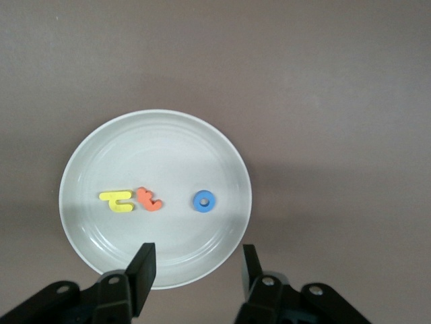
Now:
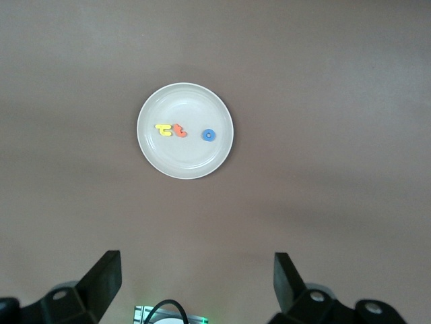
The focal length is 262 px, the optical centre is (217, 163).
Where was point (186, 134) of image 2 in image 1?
[161, 205]
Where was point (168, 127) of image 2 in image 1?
[126, 195]
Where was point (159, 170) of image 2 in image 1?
hidden
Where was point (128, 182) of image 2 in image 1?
hidden
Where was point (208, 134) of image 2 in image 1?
[203, 200]
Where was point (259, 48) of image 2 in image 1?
[281, 40]
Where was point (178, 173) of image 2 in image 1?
hidden
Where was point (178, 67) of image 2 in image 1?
[135, 81]
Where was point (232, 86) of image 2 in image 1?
[239, 110]
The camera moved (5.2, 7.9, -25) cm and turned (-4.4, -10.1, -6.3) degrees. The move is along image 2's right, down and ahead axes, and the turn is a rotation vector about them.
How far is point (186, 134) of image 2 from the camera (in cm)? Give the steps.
In image 1: (161, 205)
Lens distortion: small
With the camera's turn undone = (161, 205) rotated by (4.4, 10.1, 6.3) degrees = (205, 180)
Shift in y = 180 - 134 = 46 px
Pixels from centre = 180 - 163 = 17 px
Depth = (focal length * move down - pixels from centre * move ahead) / shift = (262 * 7.9 - 17 * (-25)) / 46 = (2069.8 - (-425)) / 46 = 2494.8 / 46 = 54.2 cm
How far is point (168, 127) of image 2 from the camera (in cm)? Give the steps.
In image 1: (126, 195)
Lens distortion: small
With the camera's turn undone = (126, 195) rotated by (4.4, 10.1, 6.3) degrees = (174, 167)
Shift in y = 167 - 127 = 40 px
Pixels from centre = 167 - 163 = 4 px
Depth = (focal length * move down - pixels from centre * move ahead) / shift = (262 * 7.9 - 4 * (-25)) / 40 = (2069.8 - (-100)) / 40 = 2169.8 / 40 = 54.2 cm
